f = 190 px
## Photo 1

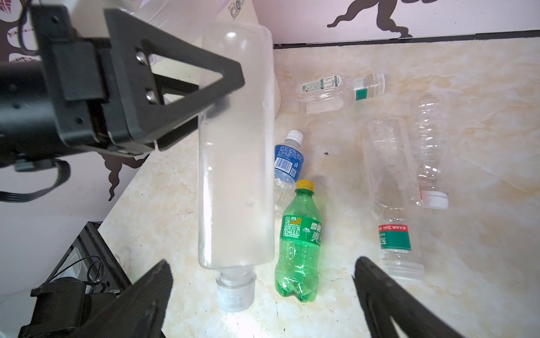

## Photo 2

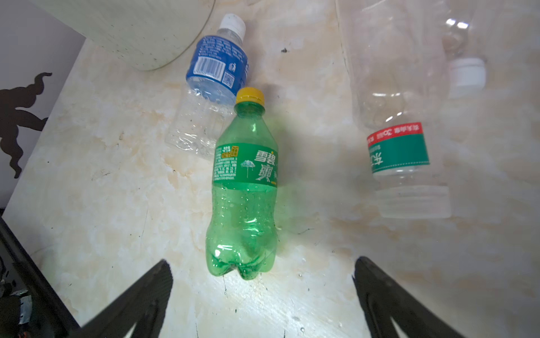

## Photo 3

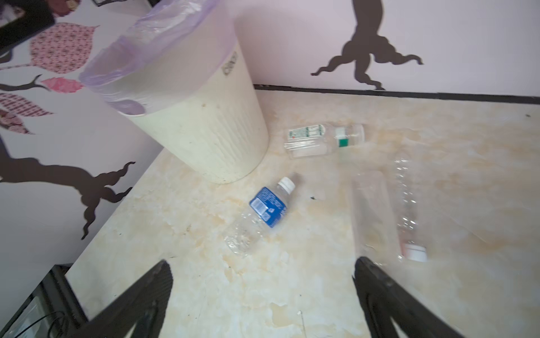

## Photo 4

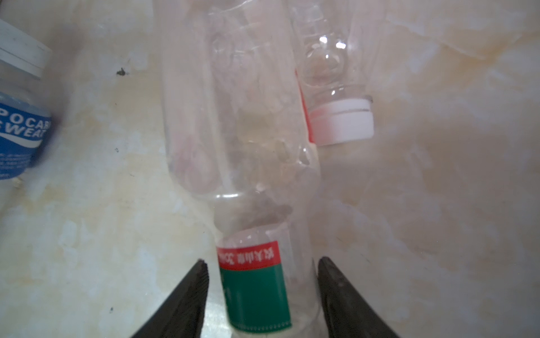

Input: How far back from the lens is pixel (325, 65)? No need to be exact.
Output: Approx. 13cm
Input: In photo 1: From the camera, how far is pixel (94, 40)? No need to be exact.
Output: Approx. 10cm
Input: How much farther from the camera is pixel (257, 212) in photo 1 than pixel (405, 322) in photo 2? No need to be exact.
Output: 9cm
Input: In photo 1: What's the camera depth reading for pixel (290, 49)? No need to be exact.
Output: Approx. 57cm
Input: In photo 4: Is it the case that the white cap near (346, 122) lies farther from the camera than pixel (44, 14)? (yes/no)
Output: No
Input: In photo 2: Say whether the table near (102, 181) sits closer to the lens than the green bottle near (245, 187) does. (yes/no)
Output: No
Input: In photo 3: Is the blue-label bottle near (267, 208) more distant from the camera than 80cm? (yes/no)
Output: No
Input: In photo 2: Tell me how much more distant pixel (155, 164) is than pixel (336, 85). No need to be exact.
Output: Approx. 7cm
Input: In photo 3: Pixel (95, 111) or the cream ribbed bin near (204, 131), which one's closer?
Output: The cream ribbed bin near (204, 131)
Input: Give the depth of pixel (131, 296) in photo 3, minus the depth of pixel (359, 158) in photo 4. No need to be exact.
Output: -5cm
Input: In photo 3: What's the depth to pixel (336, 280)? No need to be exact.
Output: Approx. 30cm
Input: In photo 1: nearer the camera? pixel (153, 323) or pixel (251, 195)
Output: Pixel (153, 323)
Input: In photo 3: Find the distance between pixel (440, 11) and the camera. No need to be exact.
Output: Approx. 35cm
